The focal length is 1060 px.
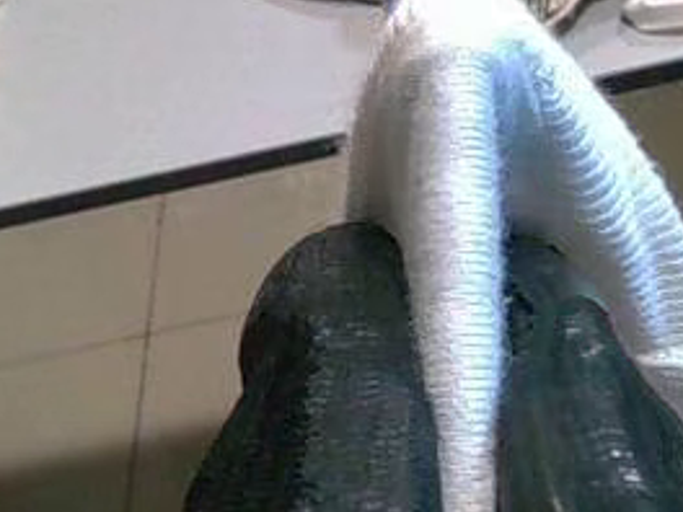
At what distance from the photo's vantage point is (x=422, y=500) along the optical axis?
0.205 ft

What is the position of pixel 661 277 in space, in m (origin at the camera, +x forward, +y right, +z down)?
(0.090, 0.027, 0.002)

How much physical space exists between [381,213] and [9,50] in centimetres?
89.0

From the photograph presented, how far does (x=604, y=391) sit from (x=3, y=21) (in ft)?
3.212

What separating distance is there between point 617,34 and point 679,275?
660mm

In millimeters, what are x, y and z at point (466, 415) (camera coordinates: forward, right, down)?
(70, 8, 10)

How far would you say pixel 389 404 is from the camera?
0.220ft

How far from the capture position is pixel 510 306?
7.8 cm

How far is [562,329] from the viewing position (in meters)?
0.074

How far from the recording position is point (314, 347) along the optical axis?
2.79 inches

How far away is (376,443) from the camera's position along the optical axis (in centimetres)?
6.4

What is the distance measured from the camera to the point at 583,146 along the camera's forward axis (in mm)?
84

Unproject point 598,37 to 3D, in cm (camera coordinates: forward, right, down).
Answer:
(71.4, 17.6, -15.0)

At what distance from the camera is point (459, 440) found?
69 millimetres

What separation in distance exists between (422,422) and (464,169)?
0.74 inches

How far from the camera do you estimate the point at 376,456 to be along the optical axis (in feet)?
0.207

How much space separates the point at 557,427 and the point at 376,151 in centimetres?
2.7

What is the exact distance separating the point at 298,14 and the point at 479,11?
2.603 feet
